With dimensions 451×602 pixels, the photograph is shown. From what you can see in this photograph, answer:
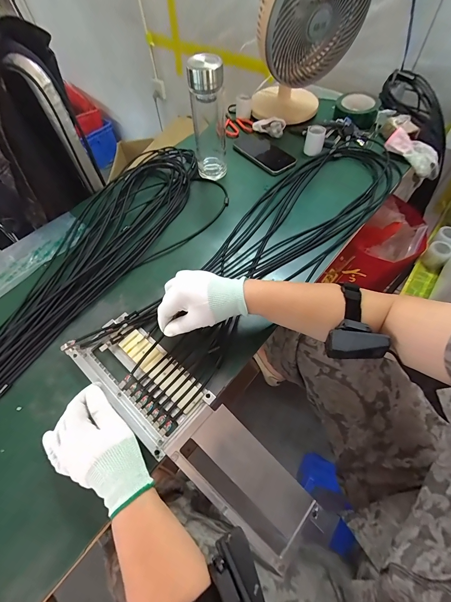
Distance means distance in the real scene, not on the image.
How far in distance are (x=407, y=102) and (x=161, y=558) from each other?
101.3cm

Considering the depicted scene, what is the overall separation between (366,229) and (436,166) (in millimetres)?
204

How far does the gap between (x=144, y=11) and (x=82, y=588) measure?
200.5cm

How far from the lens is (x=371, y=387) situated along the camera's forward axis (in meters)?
0.395

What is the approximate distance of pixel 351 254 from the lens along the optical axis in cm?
66.9

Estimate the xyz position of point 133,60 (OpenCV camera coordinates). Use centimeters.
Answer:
(-50.3, -131.7, 149.8)

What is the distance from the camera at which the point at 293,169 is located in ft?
2.000

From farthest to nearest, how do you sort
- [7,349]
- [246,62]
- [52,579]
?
1. [246,62]
2. [7,349]
3. [52,579]

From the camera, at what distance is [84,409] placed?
1.053 feet

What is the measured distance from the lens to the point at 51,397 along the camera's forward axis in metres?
0.383

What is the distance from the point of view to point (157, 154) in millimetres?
680

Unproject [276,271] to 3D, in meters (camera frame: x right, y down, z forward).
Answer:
(0.089, -0.052, 0.479)

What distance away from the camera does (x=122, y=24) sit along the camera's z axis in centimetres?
137.1

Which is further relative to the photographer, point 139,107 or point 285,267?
point 139,107

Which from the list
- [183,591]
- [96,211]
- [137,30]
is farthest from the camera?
[137,30]

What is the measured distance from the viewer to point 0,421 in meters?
0.365

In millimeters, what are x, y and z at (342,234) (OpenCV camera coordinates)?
(217, -124, 507)

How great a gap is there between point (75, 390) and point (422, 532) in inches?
16.42

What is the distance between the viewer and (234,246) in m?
0.522

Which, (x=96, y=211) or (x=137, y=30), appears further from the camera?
(x=137, y=30)

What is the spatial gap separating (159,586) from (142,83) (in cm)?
204.4

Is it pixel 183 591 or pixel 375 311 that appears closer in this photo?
pixel 183 591

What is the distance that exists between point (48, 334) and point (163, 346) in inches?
7.37
